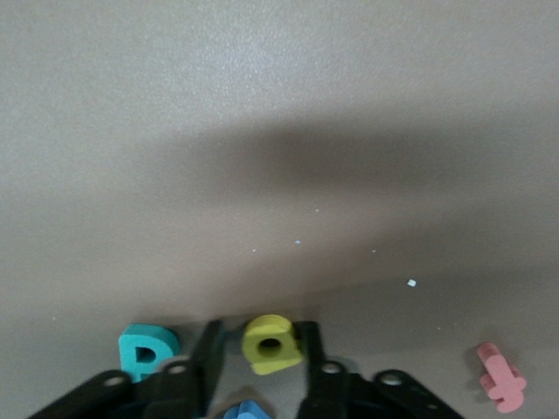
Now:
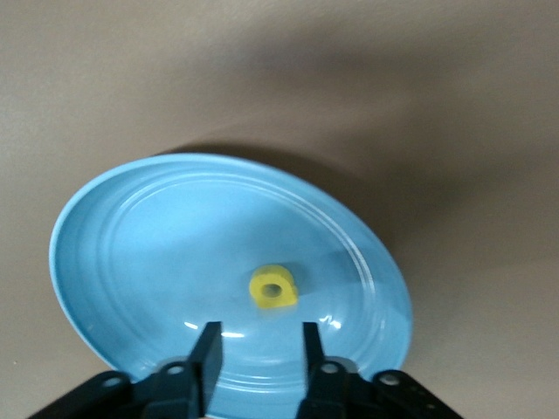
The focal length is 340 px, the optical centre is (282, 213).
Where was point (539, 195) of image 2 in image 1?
out of view
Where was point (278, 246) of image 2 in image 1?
out of view
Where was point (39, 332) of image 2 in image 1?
out of view
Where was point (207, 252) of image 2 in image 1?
out of view
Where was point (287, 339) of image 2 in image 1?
out of view
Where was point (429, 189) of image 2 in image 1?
out of view
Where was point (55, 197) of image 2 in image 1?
out of view
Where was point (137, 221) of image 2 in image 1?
out of view
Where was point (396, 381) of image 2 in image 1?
on the gripper
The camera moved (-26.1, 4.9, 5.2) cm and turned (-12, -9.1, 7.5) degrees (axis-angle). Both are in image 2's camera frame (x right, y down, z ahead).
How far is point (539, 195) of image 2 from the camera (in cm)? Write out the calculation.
In image 1: out of view, so can't triangulate
Depth by eye ≈ 15.2 cm
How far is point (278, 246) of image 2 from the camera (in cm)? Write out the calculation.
In image 1: out of view, so can't triangulate
Depth by eye ≈ 17.8 cm
